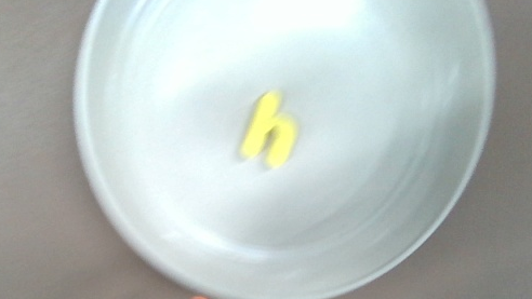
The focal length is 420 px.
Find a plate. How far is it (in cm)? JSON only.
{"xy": [361, 63], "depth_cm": 21.3}
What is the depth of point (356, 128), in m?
0.222
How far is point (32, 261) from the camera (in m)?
0.231
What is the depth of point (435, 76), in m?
0.212
